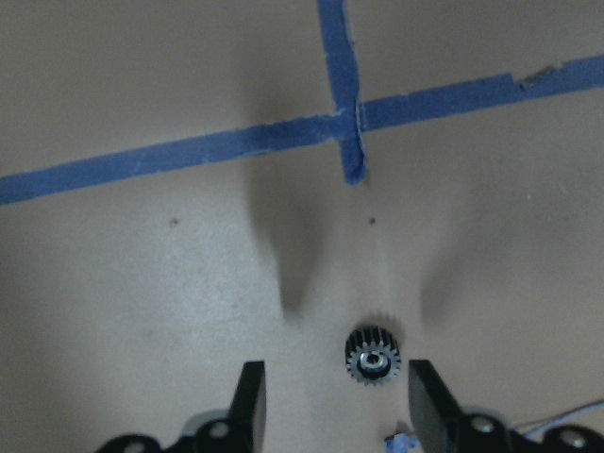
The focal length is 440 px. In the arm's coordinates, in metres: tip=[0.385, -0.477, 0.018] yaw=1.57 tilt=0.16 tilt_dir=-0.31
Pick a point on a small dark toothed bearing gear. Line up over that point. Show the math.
Small dark toothed bearing gear: at (372, 348)
Where the gripper would land: (334, 349)
Error right in the picture ≈ 0.015 m
Error up in the picture ≈ 0.005 m
Picture right, in the arm's axes = (cos(yaw), sin(yaw)) = (cos(1.57), sin(1.57)) = (0.001, 1.000)
Picture up, in the arm's axes = (-sin(yaw), cos(yaw)) = (-1.000, 0.001)
Move = error right × picture right + error up × picture up = 0.015 × (0.001, 1.000) + 0.005 × (-1.000, 0.001) = (-0.005, 0.015) m
Goal = tip + move = (0.385, -0.477) + (-0.005, 0.015) = (0.380, -0.462) m
Length of the move = √((-0.005)² + 0.015²) = 0.016 m
Lined up before moving (within 0.02 m)? 0.016 < 0.02, so yes
